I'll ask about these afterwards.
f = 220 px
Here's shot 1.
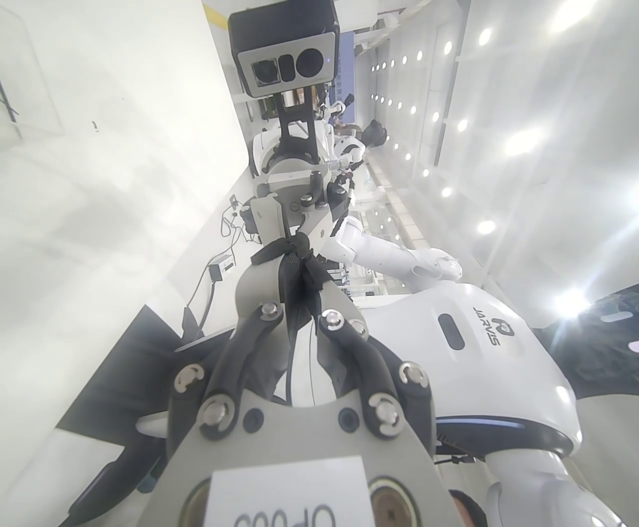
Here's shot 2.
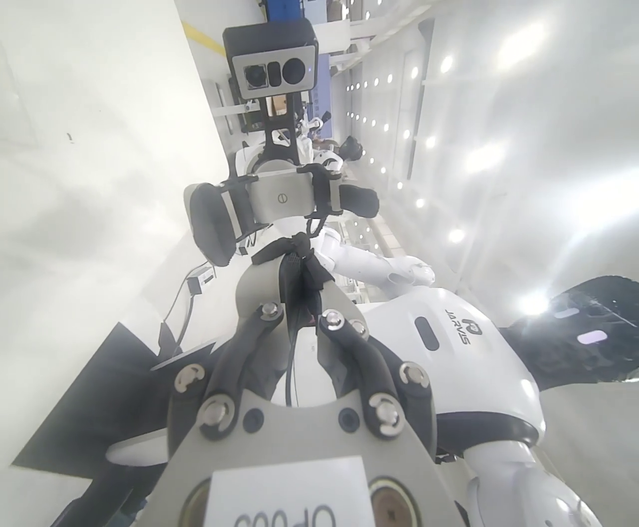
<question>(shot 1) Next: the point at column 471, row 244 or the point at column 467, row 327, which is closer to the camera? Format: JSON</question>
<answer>{"result": "point at column 467, row 327"}</answer>
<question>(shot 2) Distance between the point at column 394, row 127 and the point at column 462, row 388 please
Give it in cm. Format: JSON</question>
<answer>{"result_cm": 716.2}</answer>
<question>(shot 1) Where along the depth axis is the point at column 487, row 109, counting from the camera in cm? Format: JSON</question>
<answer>{"result_cm": 395.8}</answer>
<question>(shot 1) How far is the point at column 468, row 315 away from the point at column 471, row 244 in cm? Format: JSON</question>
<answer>{"result_cm": 524.5}</answer>
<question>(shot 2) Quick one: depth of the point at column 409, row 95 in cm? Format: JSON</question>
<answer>{"result_cm": 528.7}</answer>
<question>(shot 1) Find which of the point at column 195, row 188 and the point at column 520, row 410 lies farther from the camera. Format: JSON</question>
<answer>{"result": "point at column 195, row 188"}</answer>
